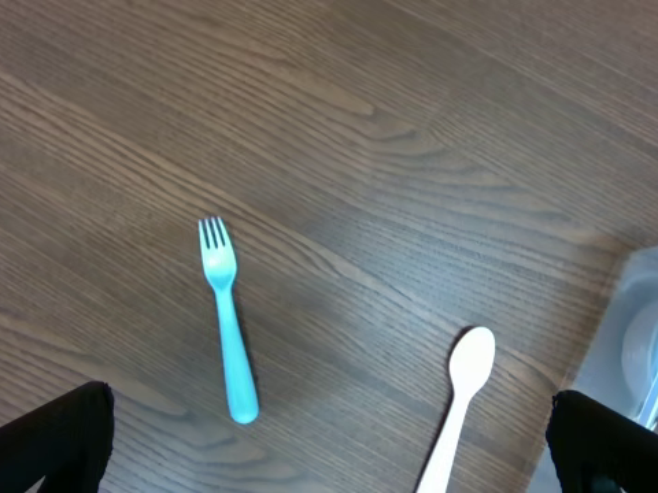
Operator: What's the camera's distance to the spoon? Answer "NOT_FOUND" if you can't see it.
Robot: about 343 mm
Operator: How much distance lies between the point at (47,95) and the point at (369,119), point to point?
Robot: about 261 mm
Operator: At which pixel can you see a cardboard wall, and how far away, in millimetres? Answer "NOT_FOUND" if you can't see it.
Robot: NOT_FOUND
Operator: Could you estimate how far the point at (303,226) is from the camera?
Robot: about 358 mm
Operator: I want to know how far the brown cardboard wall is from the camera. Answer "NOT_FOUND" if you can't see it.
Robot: NOT_FOUND
